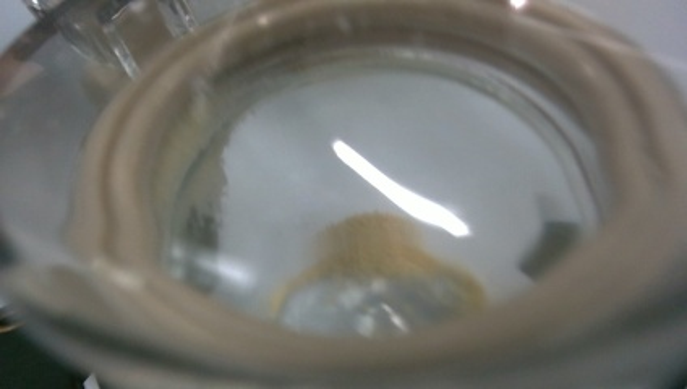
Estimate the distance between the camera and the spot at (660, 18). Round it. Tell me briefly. Depth: 21 cm.
